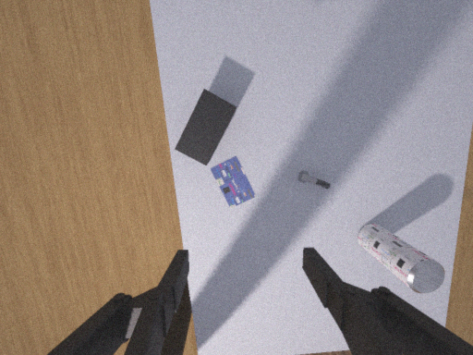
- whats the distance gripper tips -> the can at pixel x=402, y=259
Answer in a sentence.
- The Euclidean distance from the gripper fingertips to the can at pixel x=402, y=259 is 311 mm.
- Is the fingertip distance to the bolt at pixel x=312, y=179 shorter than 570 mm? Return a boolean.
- True
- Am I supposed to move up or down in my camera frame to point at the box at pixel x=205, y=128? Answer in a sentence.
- To point right at the box at pixel x=205, y=128, the image-frame shift for the gripper is up.
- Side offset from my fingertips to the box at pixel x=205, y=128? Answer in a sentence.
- Measured sideways from the fingers, the position of the box at pixel x=205, y=128 is 46 mm left.
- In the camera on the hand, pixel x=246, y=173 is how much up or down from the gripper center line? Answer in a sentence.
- Aligning the fingers with pixel x=246, y=173, as seen in the wrist camera, takes a vertical move of 11 mm up.
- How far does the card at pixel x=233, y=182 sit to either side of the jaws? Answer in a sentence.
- Measured left/right from the fingertips, the card at pixel x=233, y=182 sits 4 mm left.
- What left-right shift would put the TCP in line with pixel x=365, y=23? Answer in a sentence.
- Lining my fingers up with pixel x=365, y=23 takes a sideways move of 214 mm right.
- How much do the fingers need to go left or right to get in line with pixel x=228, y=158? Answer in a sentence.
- The arm's lateral step to align the jaws with pixel x=228, y=158 is 12 mm left.
